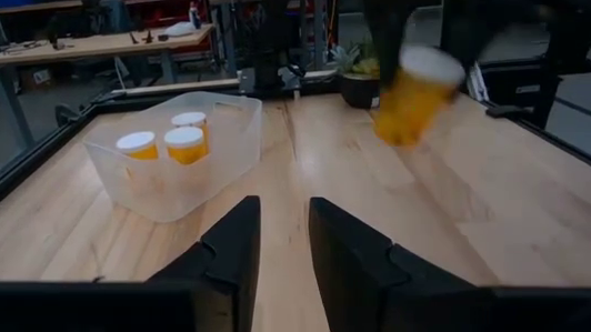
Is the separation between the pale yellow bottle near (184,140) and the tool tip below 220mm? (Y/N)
N.
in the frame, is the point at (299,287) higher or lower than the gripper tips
Lower.
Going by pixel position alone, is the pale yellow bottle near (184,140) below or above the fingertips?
Above.
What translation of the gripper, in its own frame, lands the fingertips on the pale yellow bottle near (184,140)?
96mm to the left, 71mm down, 298mm forward.
